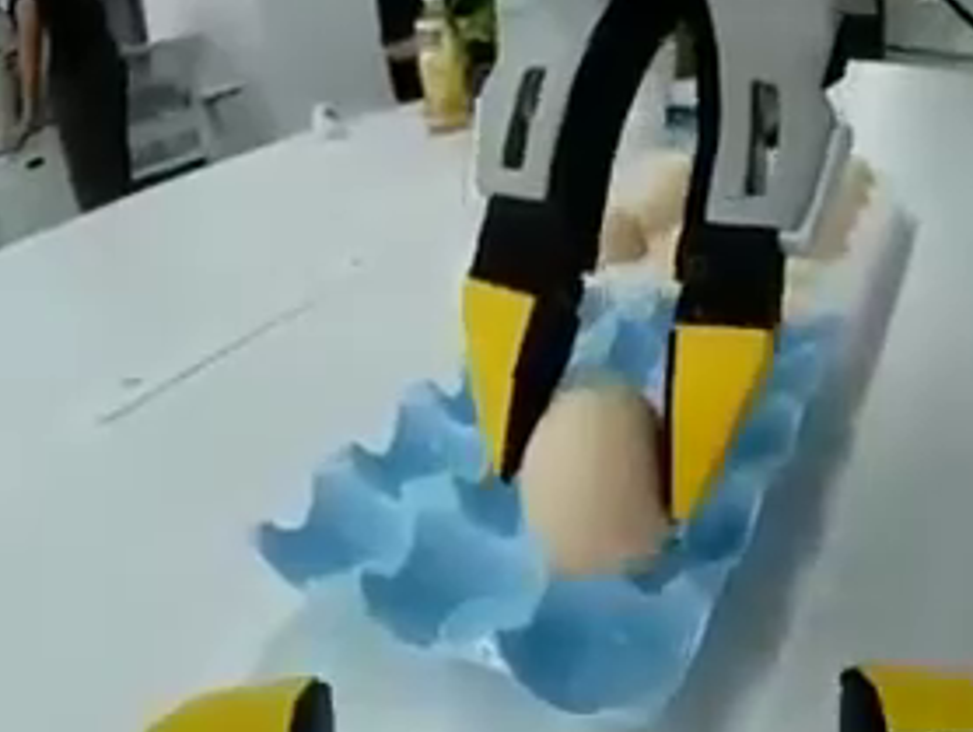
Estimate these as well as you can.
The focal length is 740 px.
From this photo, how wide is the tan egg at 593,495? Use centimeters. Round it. around 3 cm
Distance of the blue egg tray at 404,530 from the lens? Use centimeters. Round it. around 22 cm
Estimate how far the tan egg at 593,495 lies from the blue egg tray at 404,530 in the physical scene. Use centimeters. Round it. around 8 cm
